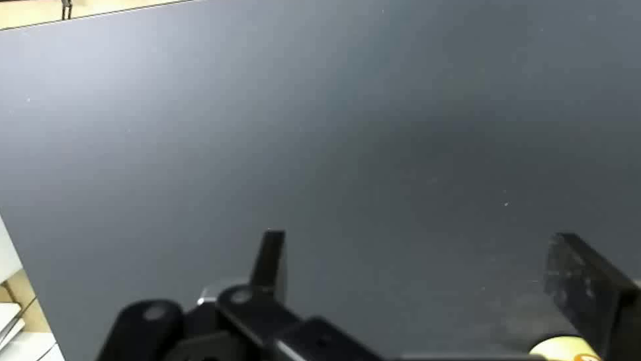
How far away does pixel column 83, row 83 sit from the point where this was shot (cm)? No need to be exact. About 49 cm.
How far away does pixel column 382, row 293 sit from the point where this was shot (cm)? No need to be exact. About 52 cm.
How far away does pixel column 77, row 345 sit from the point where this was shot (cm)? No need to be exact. About 65 cm.
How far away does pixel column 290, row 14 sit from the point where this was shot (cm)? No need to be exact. About 42 cm.
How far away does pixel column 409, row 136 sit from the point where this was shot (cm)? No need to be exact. About 44 cm.
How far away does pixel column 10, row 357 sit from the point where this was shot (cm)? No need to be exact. About 183 cm.
